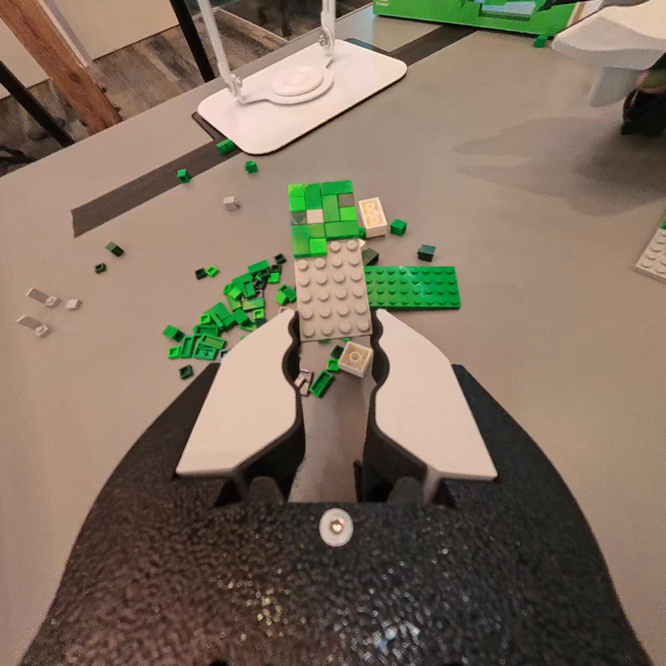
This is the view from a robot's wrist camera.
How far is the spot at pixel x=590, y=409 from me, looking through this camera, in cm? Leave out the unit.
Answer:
14.9
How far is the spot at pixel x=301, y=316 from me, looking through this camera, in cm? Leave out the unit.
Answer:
12.5
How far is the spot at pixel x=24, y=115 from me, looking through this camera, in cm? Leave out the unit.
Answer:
210.6
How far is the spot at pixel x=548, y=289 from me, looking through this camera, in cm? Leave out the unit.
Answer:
18.4
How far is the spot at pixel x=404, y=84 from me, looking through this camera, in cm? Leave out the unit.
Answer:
32.2
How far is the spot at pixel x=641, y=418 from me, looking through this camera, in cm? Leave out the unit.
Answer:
14.5
